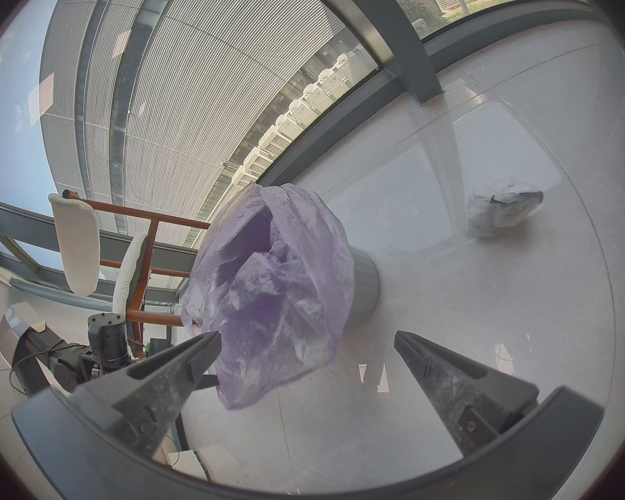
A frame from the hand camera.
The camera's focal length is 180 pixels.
| the spot at (388, 163)-to-spot at (161, 146) depth gap (inches) | 3 |
| estimated depth of the spot at (441, 168) (inches) | 11 |
| d(the spot at (411, 217), the spot at (400, 154)) (inches) | 6 |
| which farther the spot at (429, 254) vs the spot at (376, 279) | spot at (376, 279) |
| the spot at (411, 217) camera distance (inches) | 13 |
| lens-to-spot at (400, 154) distance (inches) | 14 |
| the spot at (429, 254) → the spot at (441, 168) length (inches) | 6 |
